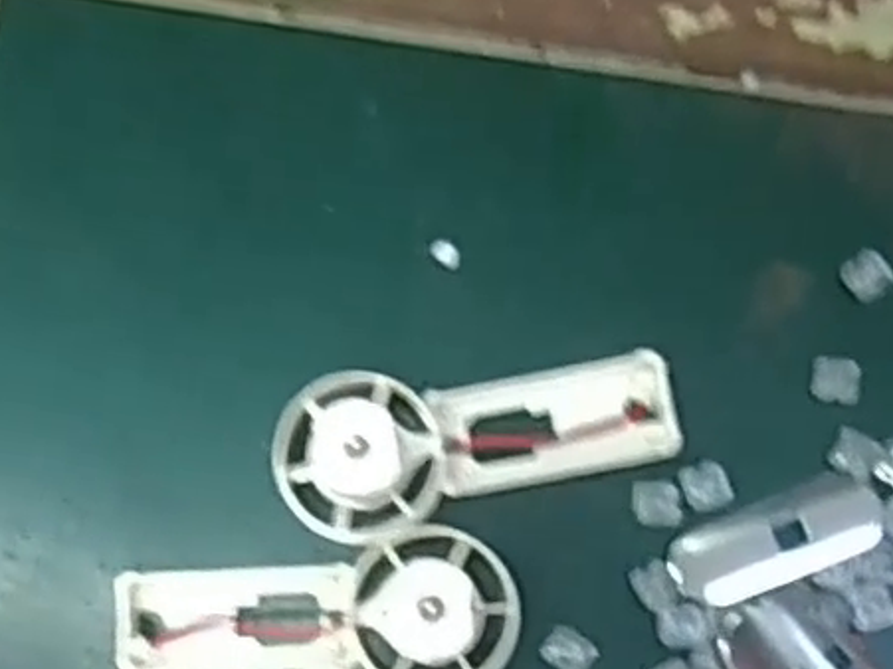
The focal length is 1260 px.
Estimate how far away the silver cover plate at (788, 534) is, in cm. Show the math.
Opposite edges: (674, 585), (882, 502)
Actual size: about 5.3 cm
Size in pixels = sqrt((882 - 674)^2 + (585 - 502)^2) = 224 px
Distance from the camera = focal length * actual size / size in pixels = 1260 * 5.3 / 224 = 29.8 cm
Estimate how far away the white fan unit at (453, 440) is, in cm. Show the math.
Opposite edges: (273, 482), (672, 380)
Actual size: about 9.6 cm
Size in pixels = sqrt((672 - 273)^2 + (482 - 380)^2) = 412 px
Distance from the camera = focal length * actual size / size in pixels = 1260 * 9.6 / 412 = 29.4 cm
